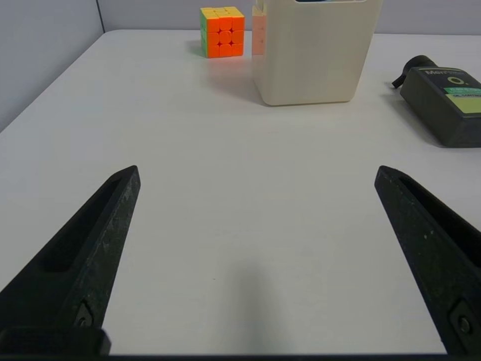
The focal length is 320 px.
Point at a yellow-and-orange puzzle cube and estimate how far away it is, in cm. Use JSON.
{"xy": [221, 19], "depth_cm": 44.7}
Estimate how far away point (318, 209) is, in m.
0.25
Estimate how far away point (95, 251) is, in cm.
8.1
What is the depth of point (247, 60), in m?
0.47
